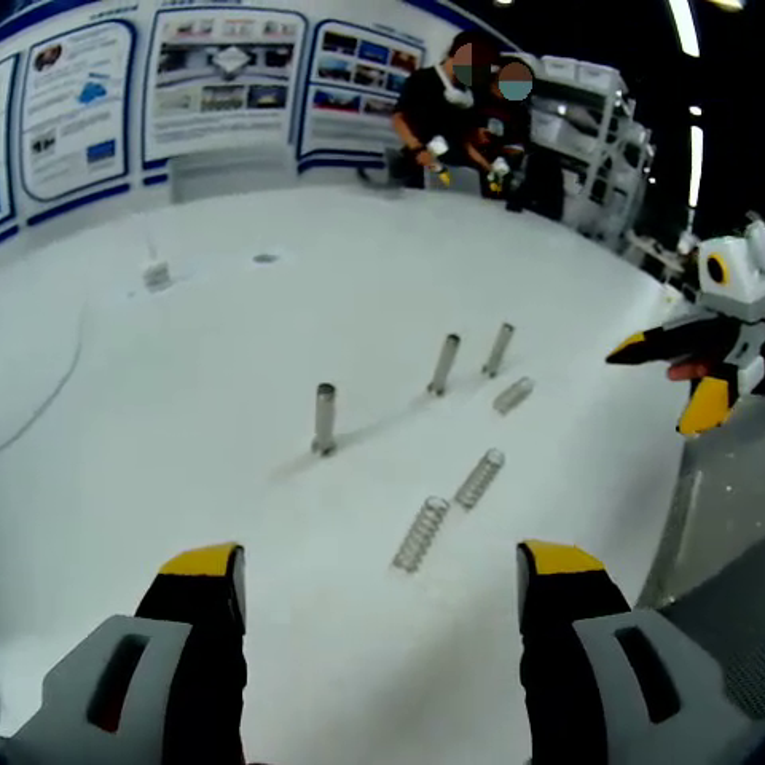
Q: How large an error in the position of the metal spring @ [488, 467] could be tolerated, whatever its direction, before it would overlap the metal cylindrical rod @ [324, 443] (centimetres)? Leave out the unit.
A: 8.8
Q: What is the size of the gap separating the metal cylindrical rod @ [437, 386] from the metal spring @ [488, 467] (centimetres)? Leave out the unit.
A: 7.3
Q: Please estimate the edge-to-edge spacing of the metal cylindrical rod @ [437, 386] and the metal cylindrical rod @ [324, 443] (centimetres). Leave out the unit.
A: 10.5
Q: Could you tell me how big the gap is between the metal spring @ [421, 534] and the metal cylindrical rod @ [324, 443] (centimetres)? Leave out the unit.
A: 7.0
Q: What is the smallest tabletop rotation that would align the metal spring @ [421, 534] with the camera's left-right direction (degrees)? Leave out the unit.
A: 63
